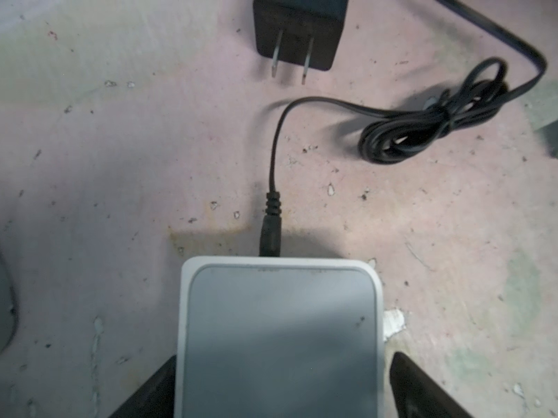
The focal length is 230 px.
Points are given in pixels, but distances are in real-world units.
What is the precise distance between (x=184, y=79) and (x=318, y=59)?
6.2 cm

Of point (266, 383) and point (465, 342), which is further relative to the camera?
point (465, 342)

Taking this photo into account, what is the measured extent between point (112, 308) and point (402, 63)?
0.167m

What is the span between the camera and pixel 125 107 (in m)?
0.112

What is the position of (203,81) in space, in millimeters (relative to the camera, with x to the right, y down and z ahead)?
(-35, -54, 114)

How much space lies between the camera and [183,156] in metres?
0.109

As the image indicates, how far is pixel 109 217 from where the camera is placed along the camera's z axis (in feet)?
0.343

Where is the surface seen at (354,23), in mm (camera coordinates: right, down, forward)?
(37, -83, 119)

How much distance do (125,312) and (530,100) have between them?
0.208m

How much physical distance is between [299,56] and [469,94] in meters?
0.071

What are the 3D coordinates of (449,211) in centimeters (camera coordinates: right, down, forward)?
(7.9, 0.2, 10.6)

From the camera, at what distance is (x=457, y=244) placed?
104 millimetres

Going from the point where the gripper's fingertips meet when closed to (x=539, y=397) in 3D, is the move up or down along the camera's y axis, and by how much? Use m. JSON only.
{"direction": "down", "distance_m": 0.019}

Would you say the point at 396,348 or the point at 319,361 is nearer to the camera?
the point at 319,361

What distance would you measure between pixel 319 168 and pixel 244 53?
0.203 ft

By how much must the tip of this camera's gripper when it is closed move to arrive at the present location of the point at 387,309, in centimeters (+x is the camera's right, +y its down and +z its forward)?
(4.6, -1.7, 1.0)

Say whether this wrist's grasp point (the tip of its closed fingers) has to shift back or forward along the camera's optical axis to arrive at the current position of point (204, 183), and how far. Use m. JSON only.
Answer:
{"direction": "forward", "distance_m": 0.017}

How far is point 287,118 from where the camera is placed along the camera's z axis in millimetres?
112

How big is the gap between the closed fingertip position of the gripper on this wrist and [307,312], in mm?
28

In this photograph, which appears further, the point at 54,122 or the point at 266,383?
the point at 54,122

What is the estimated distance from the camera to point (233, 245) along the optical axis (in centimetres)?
10.3

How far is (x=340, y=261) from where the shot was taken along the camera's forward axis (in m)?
0.082

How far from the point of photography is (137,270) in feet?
0.333

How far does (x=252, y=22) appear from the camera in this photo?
0.389ft

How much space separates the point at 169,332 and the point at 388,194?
0.366 feet
